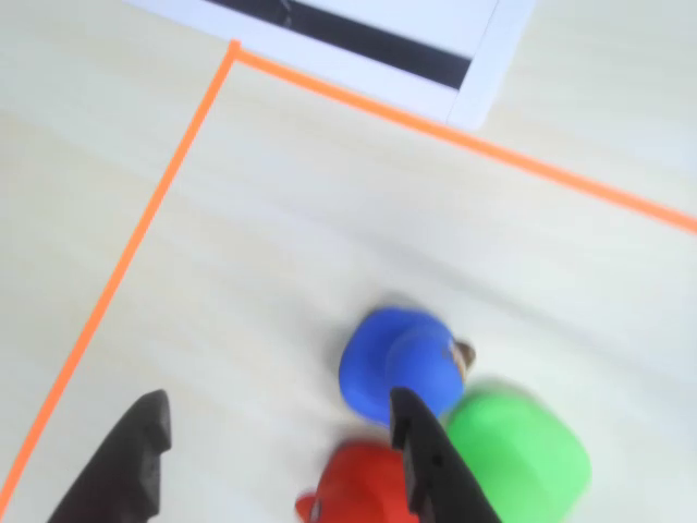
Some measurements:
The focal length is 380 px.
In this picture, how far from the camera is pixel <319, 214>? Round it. About 24 centimetres
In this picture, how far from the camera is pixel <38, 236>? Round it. About 26 centimetres
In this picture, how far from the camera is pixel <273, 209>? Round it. About 25 centimetres
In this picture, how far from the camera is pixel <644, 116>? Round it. About 22 centimetres
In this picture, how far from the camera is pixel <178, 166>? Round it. About 27 centimetres
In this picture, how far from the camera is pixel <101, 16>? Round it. About 32 centimetres
